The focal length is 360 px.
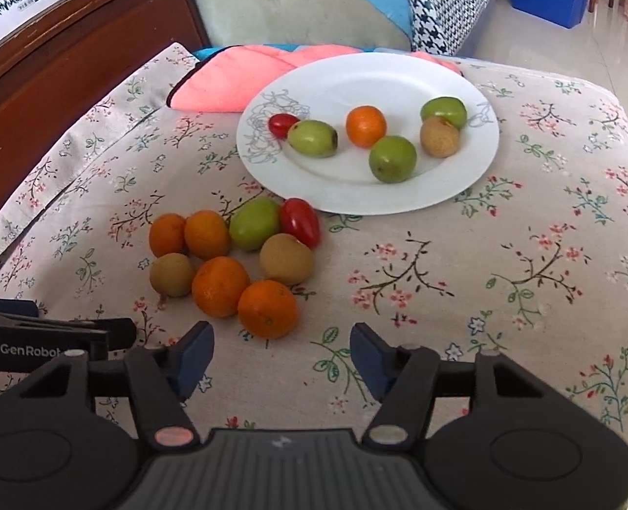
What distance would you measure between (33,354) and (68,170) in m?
0.292

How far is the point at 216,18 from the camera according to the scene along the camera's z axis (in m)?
0.457

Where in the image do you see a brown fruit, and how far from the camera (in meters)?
(440,137), 0.223 meters

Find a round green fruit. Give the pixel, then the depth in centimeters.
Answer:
(393, 159), 21.5 centimeters

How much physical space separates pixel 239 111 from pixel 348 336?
9.88 inches

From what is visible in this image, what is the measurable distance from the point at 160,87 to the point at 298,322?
37.5 cm

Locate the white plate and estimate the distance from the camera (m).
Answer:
(457, 189), 0.209 m

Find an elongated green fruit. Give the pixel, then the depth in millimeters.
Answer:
(314, 139), 240 millimeters

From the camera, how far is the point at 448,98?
9.24 inches

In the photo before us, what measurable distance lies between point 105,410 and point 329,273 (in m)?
0.156

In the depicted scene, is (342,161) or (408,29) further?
(408,29)

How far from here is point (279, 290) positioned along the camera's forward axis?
0.584 feet

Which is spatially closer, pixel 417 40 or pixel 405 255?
pixel 405 255

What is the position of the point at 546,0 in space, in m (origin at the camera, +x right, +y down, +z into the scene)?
(1.059, -1.087, 1.050)

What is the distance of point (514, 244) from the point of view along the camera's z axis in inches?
7.72

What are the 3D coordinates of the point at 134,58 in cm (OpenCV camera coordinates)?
(-23.3, -26.2, 38.9)

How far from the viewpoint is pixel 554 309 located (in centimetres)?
16.8

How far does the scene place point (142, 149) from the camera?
1.063 ft

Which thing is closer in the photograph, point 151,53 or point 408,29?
point 408,29

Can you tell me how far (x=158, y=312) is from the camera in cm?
20.9

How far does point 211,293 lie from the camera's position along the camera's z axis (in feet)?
0.603

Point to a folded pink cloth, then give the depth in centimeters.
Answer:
(232, 79), 33.0 centimeters
